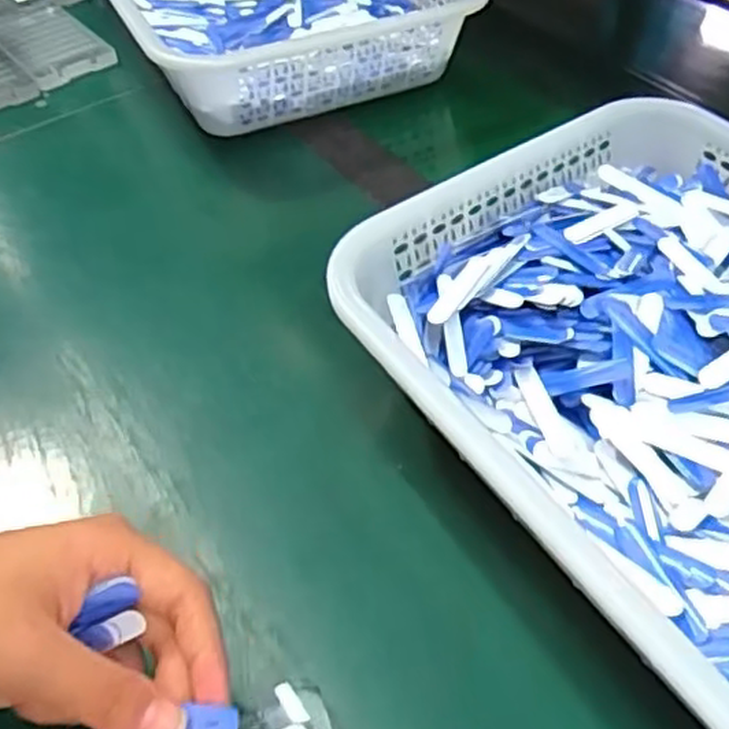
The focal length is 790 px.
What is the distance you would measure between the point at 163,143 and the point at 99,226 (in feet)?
0.321

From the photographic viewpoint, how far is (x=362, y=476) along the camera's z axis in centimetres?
40.9

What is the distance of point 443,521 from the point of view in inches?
15.28

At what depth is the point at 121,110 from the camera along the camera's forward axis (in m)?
0.608

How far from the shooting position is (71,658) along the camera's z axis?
277 millimetres

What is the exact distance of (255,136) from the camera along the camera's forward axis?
22.57 inches

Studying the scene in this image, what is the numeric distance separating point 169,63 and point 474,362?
0.282m

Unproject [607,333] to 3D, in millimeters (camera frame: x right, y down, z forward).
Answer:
(115, -18, 366)

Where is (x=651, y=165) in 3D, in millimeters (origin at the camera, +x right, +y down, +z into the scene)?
(175, -123, 454)

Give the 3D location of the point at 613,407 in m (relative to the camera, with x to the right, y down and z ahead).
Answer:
(0.112, 0.016, 0.353)

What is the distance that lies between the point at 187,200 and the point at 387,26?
0.613ft

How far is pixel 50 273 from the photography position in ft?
1.638

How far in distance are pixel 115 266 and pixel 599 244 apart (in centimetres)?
29.8

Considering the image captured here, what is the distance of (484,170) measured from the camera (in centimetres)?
41.4

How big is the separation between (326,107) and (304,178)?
0.070 m

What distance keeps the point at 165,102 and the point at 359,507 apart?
0.386 metres

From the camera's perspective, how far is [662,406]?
0.349m

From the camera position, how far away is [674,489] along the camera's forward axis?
0.337m
